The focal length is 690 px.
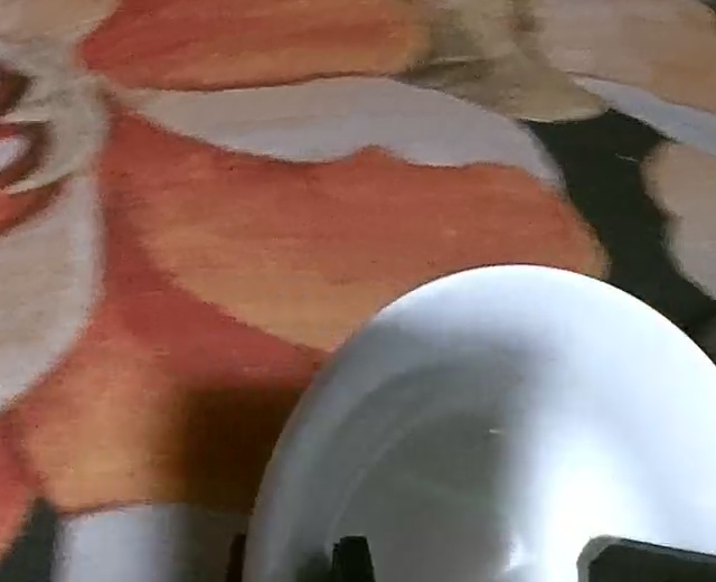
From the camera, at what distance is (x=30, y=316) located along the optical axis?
0.174 meters

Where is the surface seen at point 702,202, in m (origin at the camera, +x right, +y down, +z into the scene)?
(0.147, -0.042, 0.269)

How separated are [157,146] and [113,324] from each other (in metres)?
0.061

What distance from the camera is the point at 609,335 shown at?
128 mm

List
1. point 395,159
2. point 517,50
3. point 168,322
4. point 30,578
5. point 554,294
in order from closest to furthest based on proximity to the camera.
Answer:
1. point 554,294
2. point 30,578
3. point 168,322
4. point 395,159
5. point 517,50

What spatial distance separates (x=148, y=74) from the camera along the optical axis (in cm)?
21.9

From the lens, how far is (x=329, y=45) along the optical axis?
246mm

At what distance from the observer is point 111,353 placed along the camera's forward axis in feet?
0.579

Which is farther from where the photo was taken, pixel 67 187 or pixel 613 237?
pixel 613 237

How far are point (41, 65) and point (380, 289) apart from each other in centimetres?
13.8

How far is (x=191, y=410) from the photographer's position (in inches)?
6.92

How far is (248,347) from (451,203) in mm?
86

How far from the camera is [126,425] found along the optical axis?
0.169m

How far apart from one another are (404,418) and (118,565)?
0.083m

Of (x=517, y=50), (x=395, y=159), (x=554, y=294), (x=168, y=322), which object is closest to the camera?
(x=554, y=294)

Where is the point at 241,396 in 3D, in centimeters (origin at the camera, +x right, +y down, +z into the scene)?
(-3.1, 2.8, 18.1)

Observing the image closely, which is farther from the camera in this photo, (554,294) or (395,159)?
(395,159)

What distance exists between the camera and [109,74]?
215mm

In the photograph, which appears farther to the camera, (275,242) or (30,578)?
(275,242)

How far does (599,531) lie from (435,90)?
0.170 metres

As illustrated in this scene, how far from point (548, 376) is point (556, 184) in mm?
129

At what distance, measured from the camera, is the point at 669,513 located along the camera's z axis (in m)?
0.131

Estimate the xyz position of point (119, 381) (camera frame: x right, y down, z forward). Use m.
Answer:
(-0.063, 0.023, 0.174)
